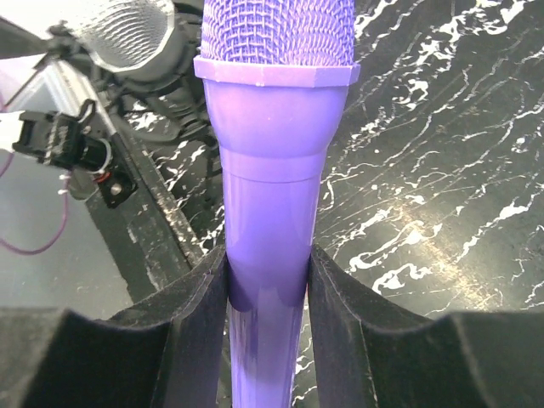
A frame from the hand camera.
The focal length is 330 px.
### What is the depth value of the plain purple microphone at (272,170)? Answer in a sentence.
The plain purple microphone at (272,170) lies at roughly 9.9 cm from the camera.

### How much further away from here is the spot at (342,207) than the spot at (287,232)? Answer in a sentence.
The distance from the camera to the spot at (342,207) minus the distance to the spot at (287,232) comes out to 33.7 cm.

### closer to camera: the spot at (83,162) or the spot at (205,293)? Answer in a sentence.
Between the spot at (83,162) and the spot at (205,293), the one closer to the camera is the spot at (205,293).

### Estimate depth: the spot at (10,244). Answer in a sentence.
From where the picture was taken, the spot at (10,244) is about 67.8 cm away.

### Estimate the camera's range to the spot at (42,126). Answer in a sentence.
The spot at (42,126) sits 48.7 cm from the camera.

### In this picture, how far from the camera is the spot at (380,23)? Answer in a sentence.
From the lens, the spot at (380,23) is about 46.9 cm away.

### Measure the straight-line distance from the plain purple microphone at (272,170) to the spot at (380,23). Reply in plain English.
Straight-line distance, the plain purple microphone at (272,170) to the spot at (380,23): 47.2 cm.

